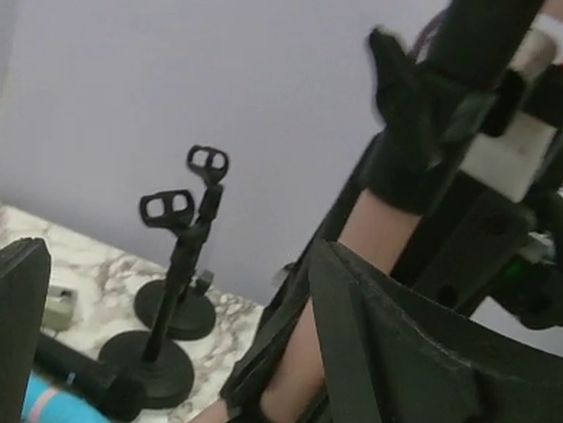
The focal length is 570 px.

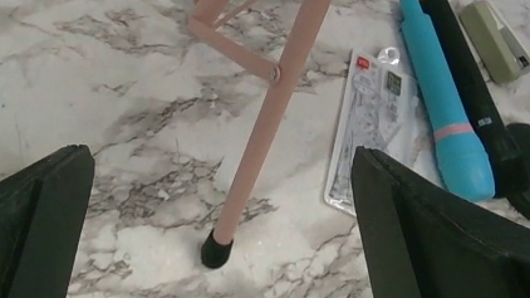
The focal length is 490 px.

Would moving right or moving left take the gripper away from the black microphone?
Left.

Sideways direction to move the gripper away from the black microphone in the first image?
Right.

